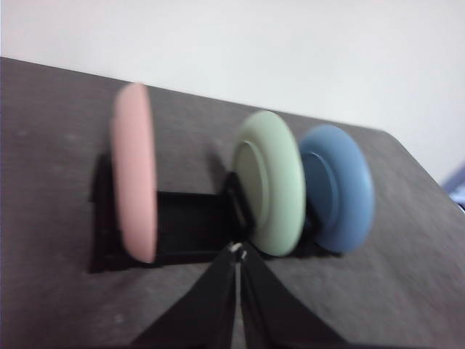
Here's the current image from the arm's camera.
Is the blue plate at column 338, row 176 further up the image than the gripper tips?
yes

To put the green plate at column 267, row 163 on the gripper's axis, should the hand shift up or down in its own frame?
down

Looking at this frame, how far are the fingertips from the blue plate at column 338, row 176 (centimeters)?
33.4

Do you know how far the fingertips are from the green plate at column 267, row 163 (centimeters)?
26.6

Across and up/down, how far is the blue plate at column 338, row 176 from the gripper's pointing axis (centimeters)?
right 12.9, down 8.1

